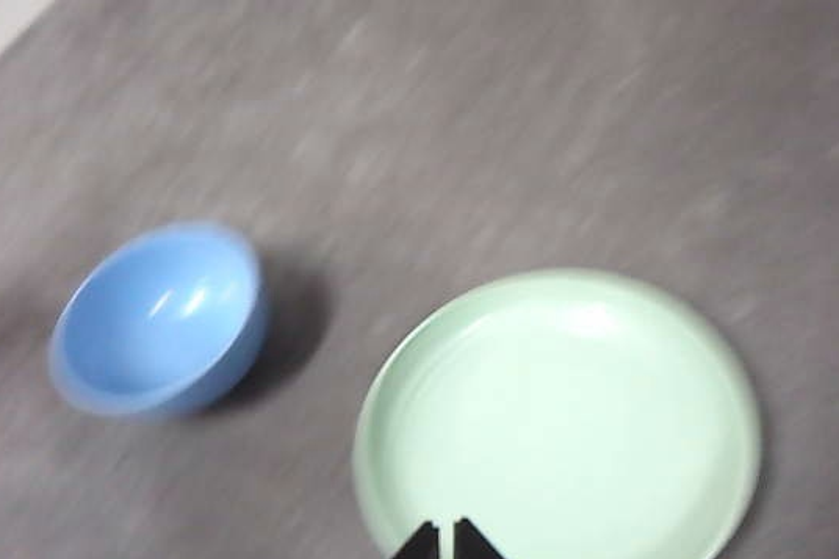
Prompt: Getting the bowl at column 160, row 329 to the plate at column 567, row 411 means moving it which way on screen, right or left?
Response: Right.

Prompt: Quick one: the bowl at column 160, row 329 narrower than 20 cm? Yes or no?
Response: Yes.

